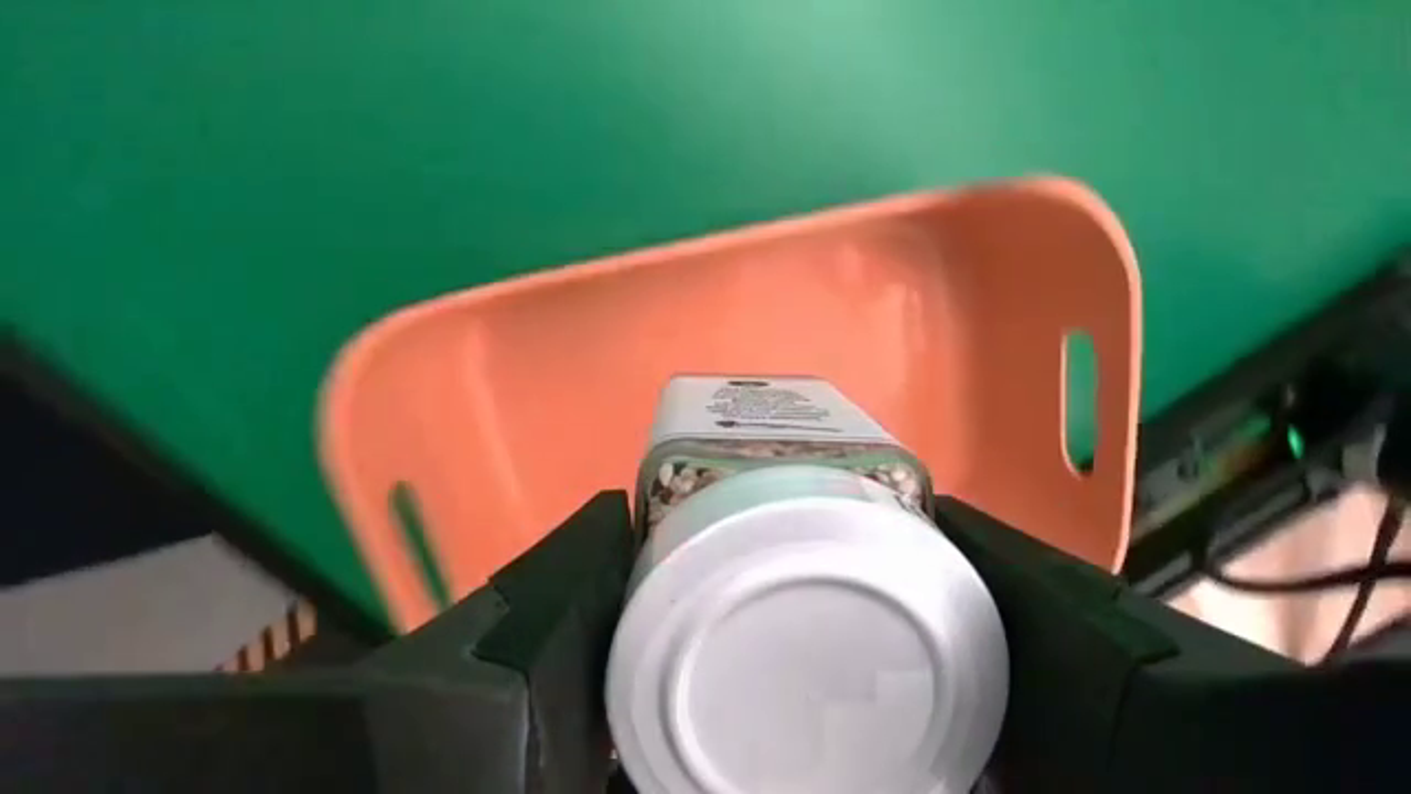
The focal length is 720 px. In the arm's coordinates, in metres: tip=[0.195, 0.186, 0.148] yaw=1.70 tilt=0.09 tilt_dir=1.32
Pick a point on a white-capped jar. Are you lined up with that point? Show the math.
White-capped jar: pixel (805, 640)
Spot straight below the gripper: (785, 523)
Gap right in the image: about -0.004 m
Gap up in the image: about 0.008 m, ignoring height (the point only appears below the landing spot because of the viewpoint)
Image right, in the arm's axes = (cos(yaw), sin(yaw)) = (cos(1.70), sin(1.70)) = (-0.129, 0.992)
Image up, in the arm's axes = (-sin(yaw), cos(yaw)) = (-0.992, -0.129)
Move = gap right * image right + gap up * image up = -0.004 * (-0.129, 0.992) + 0.008 * (-0.992, -0.129) = (-0.007, -0.005) m
Goal = tip + move = (0.195, 0.186) + (-0.007, -0.005) = (0.188, 0.181) m
Distance to move = sqrt((-0.007)^2 + (-0.005)^2) = 0.009 m
Lined up (within 0.02 m)? 0.009 < 0.02, so yes
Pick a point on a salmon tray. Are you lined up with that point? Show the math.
Salmon tray: pixel (750, 331)
Spot straight below the gripper: (785, 523)
Gap right in the image: about 0.013 m, ignoring height (the point only appears left of the landing spot because of the viewpoint)
Gap up in the image: about -0.015 m, ignoring height (the point only appears above the landing spot because of the viewpoint)
Image right, in the arm's axes = (cos(yaw), sin(yaw)) = (cos(1.70), sin(1.70)) = (-0.129, 0.992)
Image up, in the arm's axes = (-sin(yaw), cos(yaw)) = (-0.992, -0.129)
Move = gap right * image right + gap up * image up = 0.013 * (-0.129, 0.992) + (-0.015) * (-0.992, -0.129) = (0.013, 0.015) m
Goal = tip + move = (0.195, 0.186) + (0.013, 0.015) = (0.208, 0.201) m
Distance to move = sqrt(0.013^2 + 0.015^2) = 0.01985 m
Lined up (within 0.02 m)? 0.01985 < 0.02, so yes
